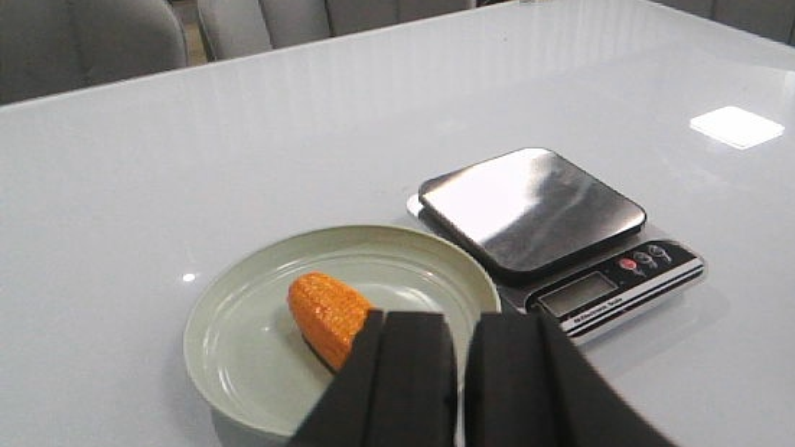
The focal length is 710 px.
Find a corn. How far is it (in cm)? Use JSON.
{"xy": [328, 307], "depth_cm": 43.3}
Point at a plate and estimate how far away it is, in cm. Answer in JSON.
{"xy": [251, 365], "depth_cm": 43.8}
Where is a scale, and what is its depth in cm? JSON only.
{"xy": [566, 245], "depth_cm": 50.1}
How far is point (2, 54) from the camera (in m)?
1.01
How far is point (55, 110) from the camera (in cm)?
77.5
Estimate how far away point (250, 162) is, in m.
0.68
